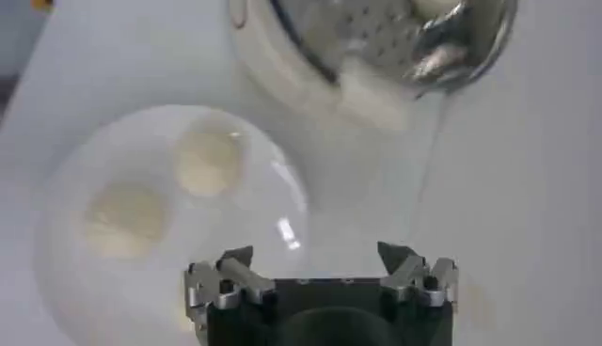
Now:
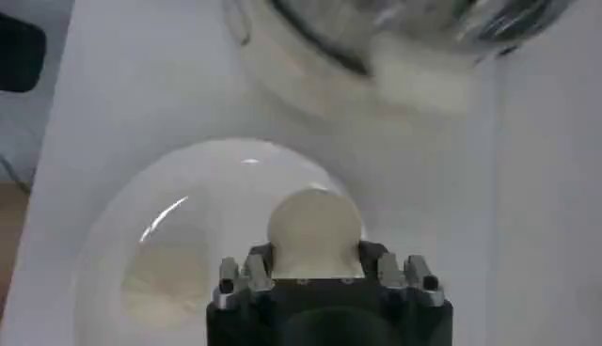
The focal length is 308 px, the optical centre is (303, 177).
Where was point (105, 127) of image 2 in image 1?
[94, 69]
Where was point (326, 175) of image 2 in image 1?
[284, 156]
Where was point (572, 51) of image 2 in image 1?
[492, 100]
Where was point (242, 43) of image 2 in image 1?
[236, 27]
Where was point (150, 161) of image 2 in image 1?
[131, 110]
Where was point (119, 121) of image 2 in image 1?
[108, 67]
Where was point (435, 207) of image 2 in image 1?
[366, 201]
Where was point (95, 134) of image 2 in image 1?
[82, 74]
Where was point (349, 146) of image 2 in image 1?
[307, 136]
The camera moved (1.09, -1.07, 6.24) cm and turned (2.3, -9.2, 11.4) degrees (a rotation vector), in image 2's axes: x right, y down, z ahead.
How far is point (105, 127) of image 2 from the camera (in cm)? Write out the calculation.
Same point in image 1: (94, 69)
Lens distortion: small
With the camera's turn undone = (94, 69) rotated by (-2.3, 9.2, -11.4) degrees = (147, 126)
Disparity in x = 147 − 105 = 42 px
Pixels from centre = 147 − 303 = -156 px
Depth = (focal length × move right − pixels from centre × move ahead) / disparity = (308 × 1.09 − (-156) × 6.24) / 42 = (335.72 − (-973.44)) / 42 = 1309.16 / 42 = 31.2 cm
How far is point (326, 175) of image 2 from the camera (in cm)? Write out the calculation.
Same point in image 1: (284, 156)
Lens distortion: small
With the camera's turn undone = (284, 156) rotated by (-2.3, 9.2, -11.4) degrees = (331, 168)
Disparity in y = 168 − 175 = -7 px, too small to triangulate
Estimated depth ≈ 35.8 cm
